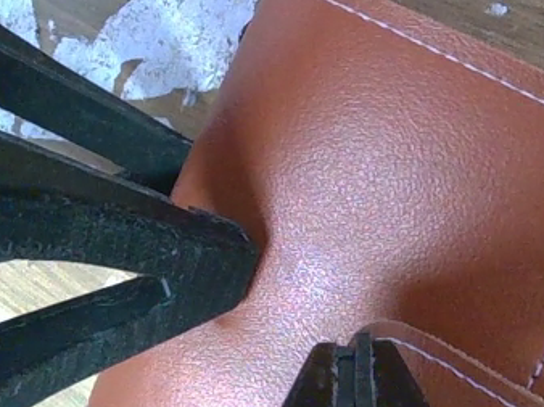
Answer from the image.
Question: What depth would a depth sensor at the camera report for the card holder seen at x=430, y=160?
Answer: I'd say 9.7 cm.

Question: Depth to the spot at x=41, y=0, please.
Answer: The camera is 15.0 cm from the spot at x=41, y=0.

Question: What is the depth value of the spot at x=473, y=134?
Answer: Roughly 9.4 cm.

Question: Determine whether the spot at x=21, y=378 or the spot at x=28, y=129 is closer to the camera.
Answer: The spot at x=21, y=378, I think.

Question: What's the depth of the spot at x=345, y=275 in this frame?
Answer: Somewhere near 10.6 cm.

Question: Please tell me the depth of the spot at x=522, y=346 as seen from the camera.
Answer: Approximately 9.4 cm.

